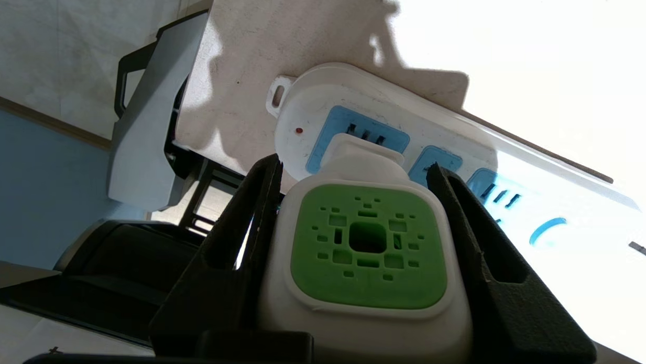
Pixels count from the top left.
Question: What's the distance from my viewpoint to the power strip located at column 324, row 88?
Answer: about 133 millimetres

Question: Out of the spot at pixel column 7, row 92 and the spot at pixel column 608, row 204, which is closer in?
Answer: the spot at pixel column 608, row 204

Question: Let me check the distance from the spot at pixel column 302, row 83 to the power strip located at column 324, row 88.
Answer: about 11 millimetres

